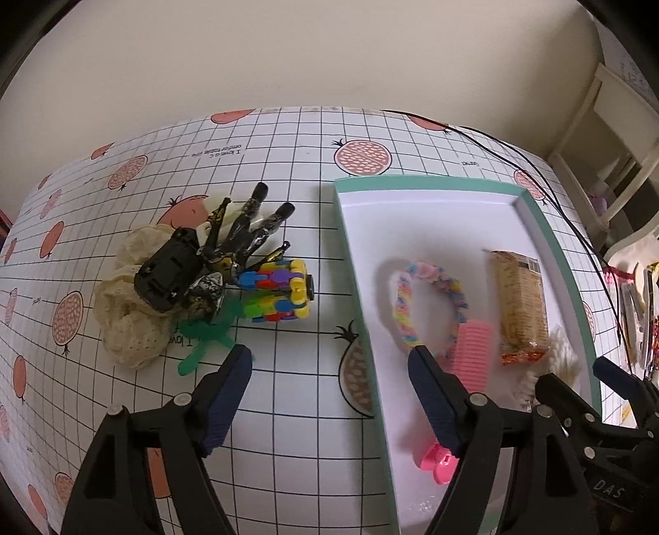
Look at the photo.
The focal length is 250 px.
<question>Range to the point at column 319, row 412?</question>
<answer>about 15 centimeters</answer>
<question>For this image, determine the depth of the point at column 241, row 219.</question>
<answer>about 16 centimeters</answer>
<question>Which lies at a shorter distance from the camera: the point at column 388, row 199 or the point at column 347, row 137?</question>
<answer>the point at column 388, row 199</answer>
